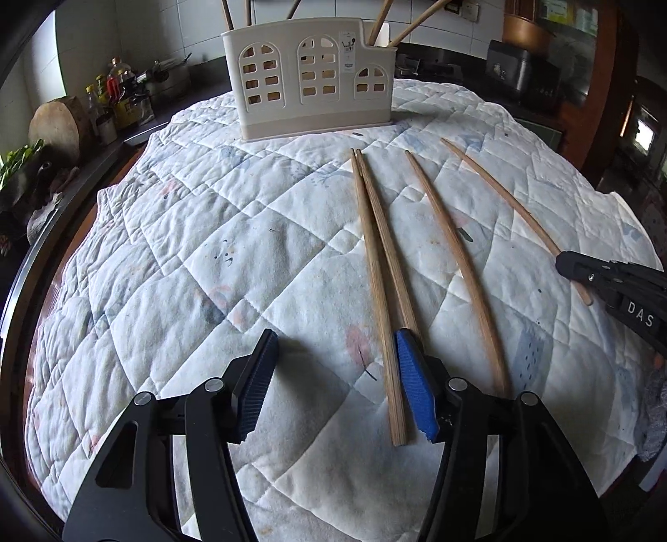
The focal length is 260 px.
What is the direct line distance between the single chopstick @ (466,267) and the cream utensil holder @ (309,84), in cm?
Answer: About 24.3 cm.
Assess if the single chopstick @ (466,267) is at a larger distance from the camera than the cream utensil holder @ (309,84). (Y/N)
Answer: N
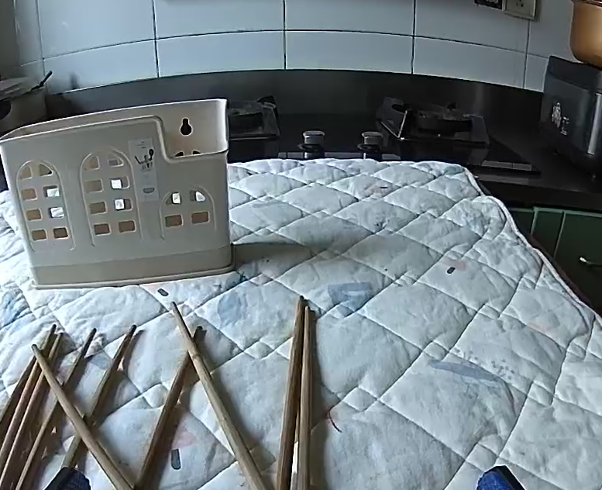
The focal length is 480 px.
What is the direct line distance between the chopsticks @ (157,453) and the holder @ (117,208), in cm?
Answer: About 21.7 cm.
Assess if the holder @ (117,208) is at a larger distance from the camera than the surface at (361,263). (Y/N)
Answer: N
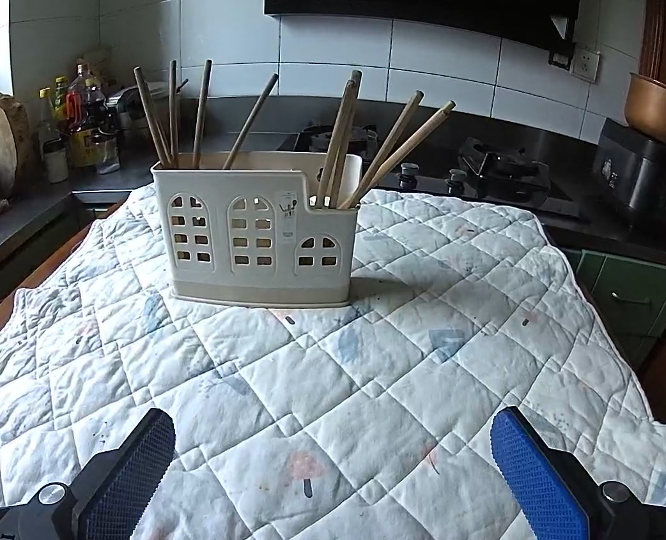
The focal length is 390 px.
What is the direct line distance between the white quilted cloth @ (332,410) and the cream plastic utensil holder @ (261,244), in cm?
Answer: About 16.7 cm.
Assess if the white quilted cloth @ (332,410) is at a larger distance from the camera than the gas stove @ (504,174). (Y/N)
Answer: N
